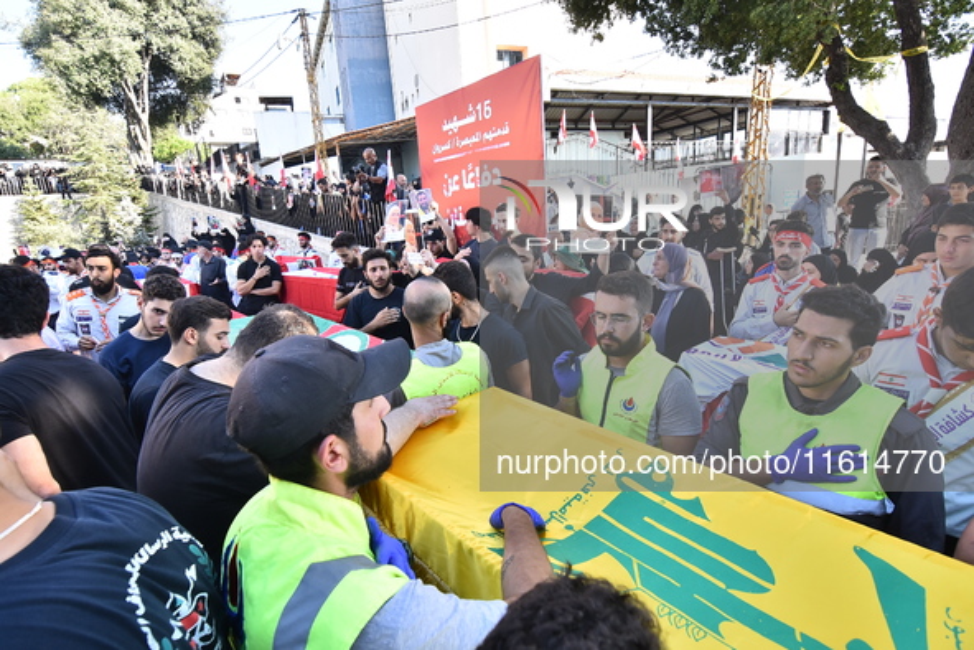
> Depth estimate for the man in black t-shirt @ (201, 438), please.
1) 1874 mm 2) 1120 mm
1)
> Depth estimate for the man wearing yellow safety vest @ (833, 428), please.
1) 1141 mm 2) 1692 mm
2)
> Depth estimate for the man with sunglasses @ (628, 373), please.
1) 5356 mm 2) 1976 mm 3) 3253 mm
2)
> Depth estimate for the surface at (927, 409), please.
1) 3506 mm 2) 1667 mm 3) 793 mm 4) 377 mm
2)
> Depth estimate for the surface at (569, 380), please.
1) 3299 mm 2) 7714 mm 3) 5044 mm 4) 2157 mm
4)
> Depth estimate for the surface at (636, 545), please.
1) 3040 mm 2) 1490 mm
2)
